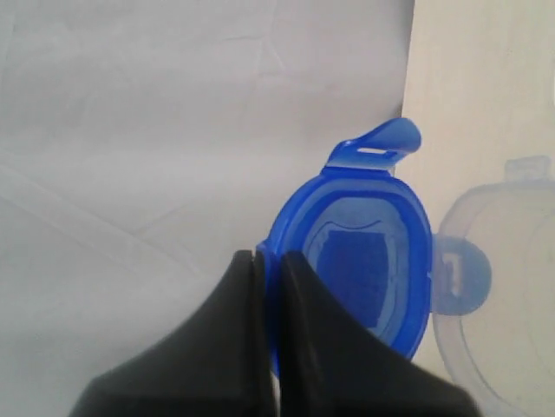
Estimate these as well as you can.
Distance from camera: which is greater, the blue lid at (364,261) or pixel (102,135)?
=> Between the blue lid at (364,261) and pixel (102,135), the object deeper in the scene is pixel (102,135).
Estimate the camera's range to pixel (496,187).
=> Seen from the camera, pixel (496,187) lies at a depth of 14.8 inches.
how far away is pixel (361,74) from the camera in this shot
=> The camera sees pixel (361,74) at a depth of 20.1 inches.
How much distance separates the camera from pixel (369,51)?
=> Pixel (369,51) has a depth from the camera of 20.1 inches.
